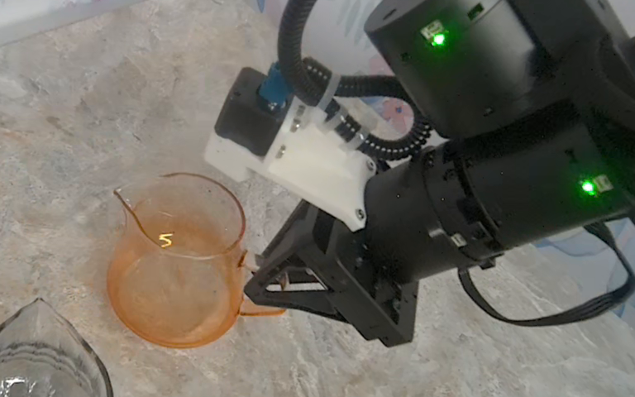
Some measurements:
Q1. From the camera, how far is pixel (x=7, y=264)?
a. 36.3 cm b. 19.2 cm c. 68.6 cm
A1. a. 36.3 cm

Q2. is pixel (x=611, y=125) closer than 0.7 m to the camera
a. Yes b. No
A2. a. Yes

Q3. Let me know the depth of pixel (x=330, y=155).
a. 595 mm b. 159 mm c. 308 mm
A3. c. 308 mm

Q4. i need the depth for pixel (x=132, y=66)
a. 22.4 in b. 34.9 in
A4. a. 22.4 in

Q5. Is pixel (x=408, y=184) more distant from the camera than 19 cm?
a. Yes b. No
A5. a. Yes

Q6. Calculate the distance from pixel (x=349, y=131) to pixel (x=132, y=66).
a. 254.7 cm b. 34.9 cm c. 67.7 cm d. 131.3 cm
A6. b. 34.9 cm

